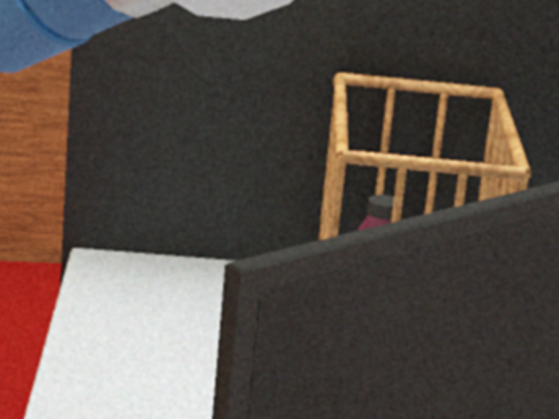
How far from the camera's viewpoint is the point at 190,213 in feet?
5.630

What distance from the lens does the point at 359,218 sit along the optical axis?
172.0cm

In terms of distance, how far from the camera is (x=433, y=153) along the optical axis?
65.74 inches

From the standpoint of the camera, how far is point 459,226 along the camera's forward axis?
24.10 inches

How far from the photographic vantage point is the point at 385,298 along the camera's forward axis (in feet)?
1.954

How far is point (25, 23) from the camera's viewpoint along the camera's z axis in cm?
84.1

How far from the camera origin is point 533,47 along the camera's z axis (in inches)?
65.41

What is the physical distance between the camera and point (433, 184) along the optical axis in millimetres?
1678

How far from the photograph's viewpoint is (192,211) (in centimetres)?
171.6
